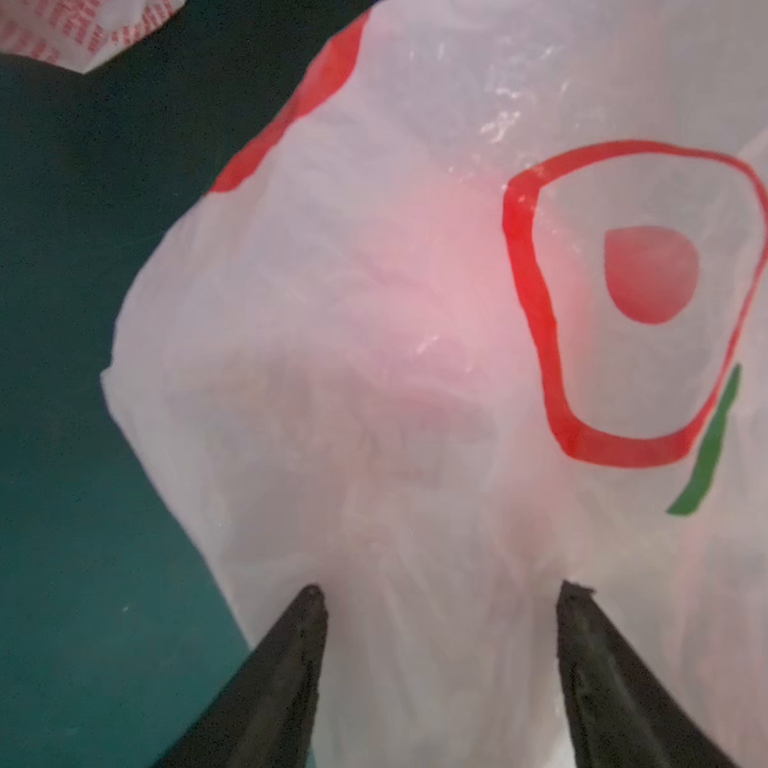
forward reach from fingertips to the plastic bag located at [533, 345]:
100 mm
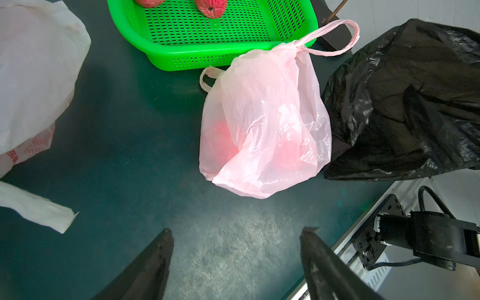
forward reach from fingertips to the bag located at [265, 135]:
135 mm
